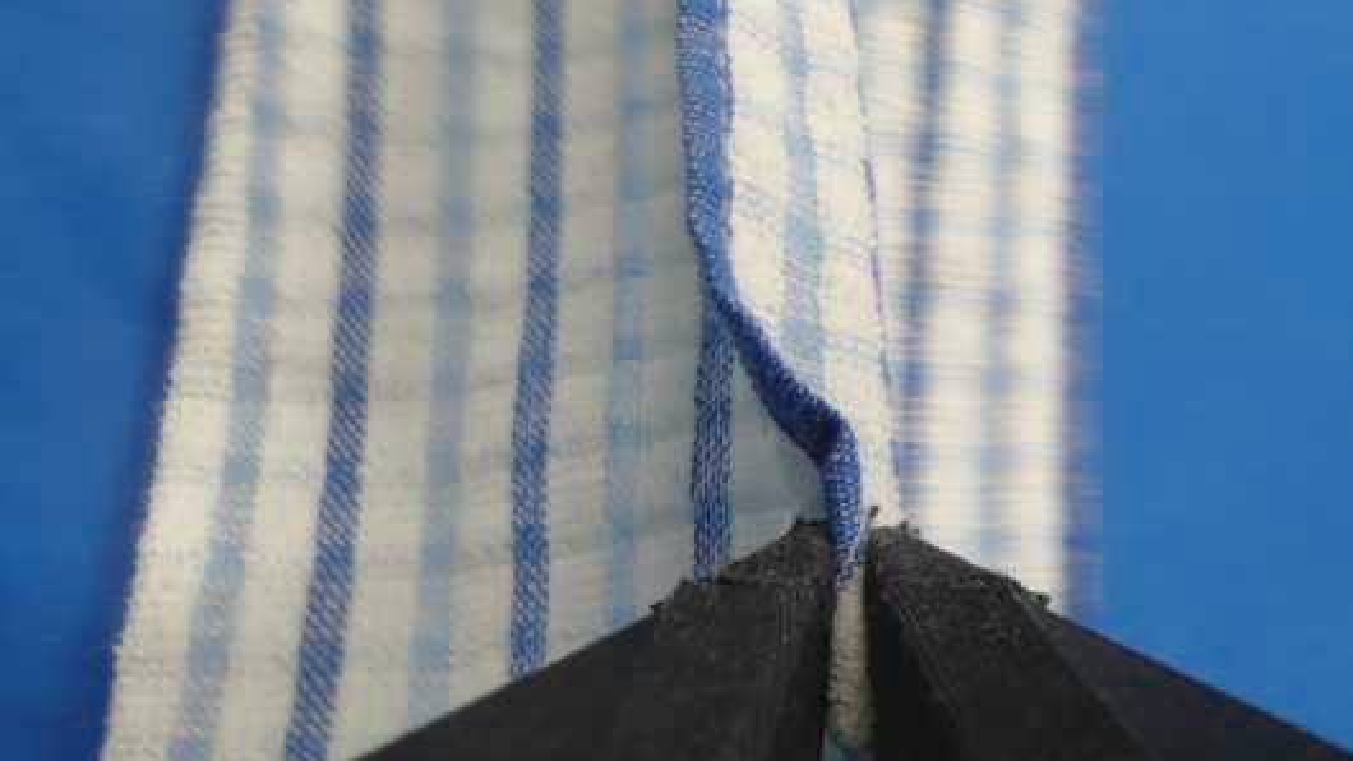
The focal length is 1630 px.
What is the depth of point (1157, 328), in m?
0.27
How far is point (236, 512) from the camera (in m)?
0.22
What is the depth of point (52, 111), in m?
0.24
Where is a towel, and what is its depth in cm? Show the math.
Pixel: (631, 241)
Opposite edges: (162, 414), (1091, 414)
Size in the image = 1091 - 162 = 929 px
Real size: about 14.1 cm
Distance from the camera = focal length * real size / size in the image = 1630 * 14.1 / 929 = 24.7 cm
